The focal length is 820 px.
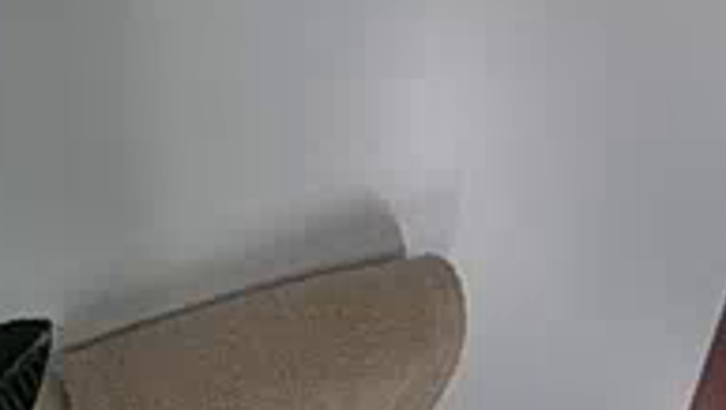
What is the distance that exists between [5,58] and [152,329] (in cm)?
12.4

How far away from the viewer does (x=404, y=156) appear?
35.3cm

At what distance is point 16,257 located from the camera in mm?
285

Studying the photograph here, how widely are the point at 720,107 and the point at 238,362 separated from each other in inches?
12.12

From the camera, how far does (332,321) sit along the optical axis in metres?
0.340

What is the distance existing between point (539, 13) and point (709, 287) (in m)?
0.302

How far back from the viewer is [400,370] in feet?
1.153

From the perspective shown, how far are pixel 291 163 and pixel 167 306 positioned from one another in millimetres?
75

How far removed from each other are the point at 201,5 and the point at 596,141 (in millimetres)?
231

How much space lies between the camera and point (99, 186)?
0.287 metres

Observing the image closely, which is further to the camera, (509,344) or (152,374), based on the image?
(509,344)

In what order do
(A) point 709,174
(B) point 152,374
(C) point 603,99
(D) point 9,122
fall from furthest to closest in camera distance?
(A) point 709,174, (C) point 603,99, (B) point 152,374, (D) point 9,122

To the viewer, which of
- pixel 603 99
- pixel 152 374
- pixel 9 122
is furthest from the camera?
pixel 603 99

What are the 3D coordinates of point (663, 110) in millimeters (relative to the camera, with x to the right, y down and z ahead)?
(162, -51, 432)

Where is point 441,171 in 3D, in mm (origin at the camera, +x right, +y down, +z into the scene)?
(36, -16, 370)

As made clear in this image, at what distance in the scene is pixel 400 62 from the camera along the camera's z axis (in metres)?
0.325

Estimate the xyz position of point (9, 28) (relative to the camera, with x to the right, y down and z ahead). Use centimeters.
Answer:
(-10.6, -5.3, 24.2)

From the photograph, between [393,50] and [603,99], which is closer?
[393,50]

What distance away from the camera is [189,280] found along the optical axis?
328mm

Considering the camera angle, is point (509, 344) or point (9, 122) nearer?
point (9, 122)

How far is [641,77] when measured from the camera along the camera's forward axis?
1.340 feet

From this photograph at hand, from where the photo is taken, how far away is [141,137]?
284 millimetres

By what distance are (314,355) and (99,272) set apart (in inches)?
3.53
